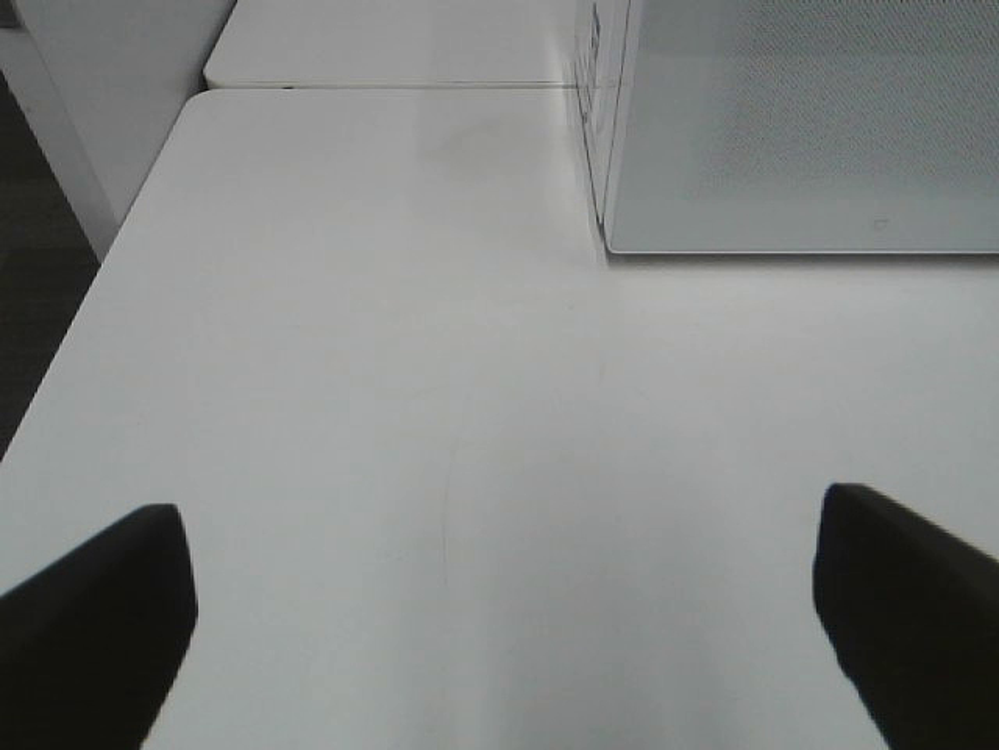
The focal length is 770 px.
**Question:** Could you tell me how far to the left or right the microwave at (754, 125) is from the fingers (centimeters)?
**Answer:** right by 15.8 cm

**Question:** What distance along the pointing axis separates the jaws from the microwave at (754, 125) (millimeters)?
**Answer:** 370 mm

